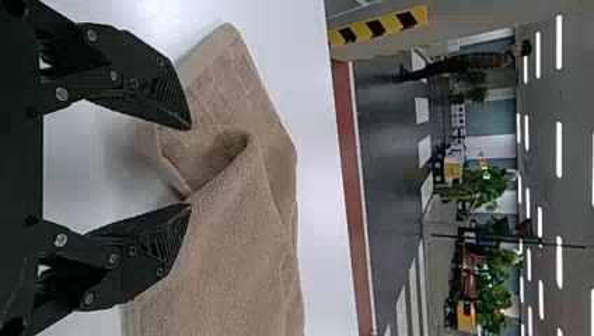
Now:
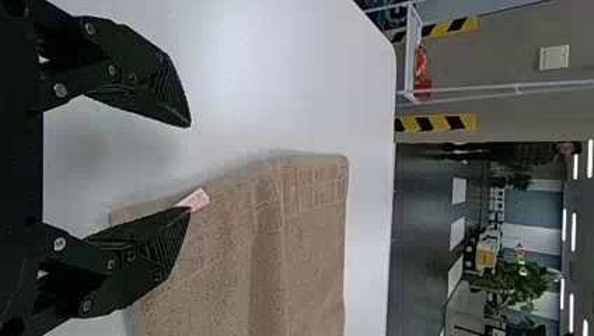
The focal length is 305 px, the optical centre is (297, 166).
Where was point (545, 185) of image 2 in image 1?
[500, 94]
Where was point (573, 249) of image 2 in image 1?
[527, 149]
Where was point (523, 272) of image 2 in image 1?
[486, 176]
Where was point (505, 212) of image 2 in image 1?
[466, 126]
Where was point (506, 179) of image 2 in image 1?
[465, 95]
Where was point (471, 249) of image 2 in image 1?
[439, 165]
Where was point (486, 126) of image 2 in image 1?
[438, 17]
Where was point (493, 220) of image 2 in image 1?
[457, 136]
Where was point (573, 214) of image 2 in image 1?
[526, 117]
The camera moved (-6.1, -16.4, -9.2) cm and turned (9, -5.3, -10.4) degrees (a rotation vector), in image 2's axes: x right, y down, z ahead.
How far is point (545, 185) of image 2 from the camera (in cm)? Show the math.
In image 1: (500, 94)
Lens distortion: small
Without the rotation = (500, 94) rotated by (-9, 5.3, 10.4) degrees = (546, 182)
Parallax in y = 182 - 185 = -3 px, too small to triangulate
Depth ≈ 1194.5 cm
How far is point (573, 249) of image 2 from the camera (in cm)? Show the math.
In image 1: (527, 149)
Lens distortion: small
Without the rotation = (527, 149) rotated by (-9, 5.3, 10.4) degrees = (573, 246)
Parallax in y = 246 - 249 = -3 px, too small to triangulate
Depth ≈ 947.1 cm
